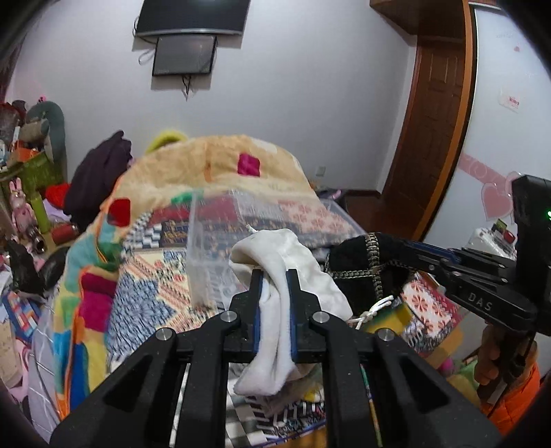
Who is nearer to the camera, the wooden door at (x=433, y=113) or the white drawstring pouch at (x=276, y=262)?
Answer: The nearer one is the white drawstring pouch.
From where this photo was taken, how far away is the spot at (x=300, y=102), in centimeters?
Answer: Looks like 146.2 centimeters.
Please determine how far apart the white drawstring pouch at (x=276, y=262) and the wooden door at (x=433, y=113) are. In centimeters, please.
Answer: My estimate is 226.1 centimeters.
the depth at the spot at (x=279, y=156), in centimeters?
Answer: Depth: 84.0 centimeters.
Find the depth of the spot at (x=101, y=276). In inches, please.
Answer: 12.8 inches.
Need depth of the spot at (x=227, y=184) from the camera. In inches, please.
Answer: Roughly 24.9 inches.
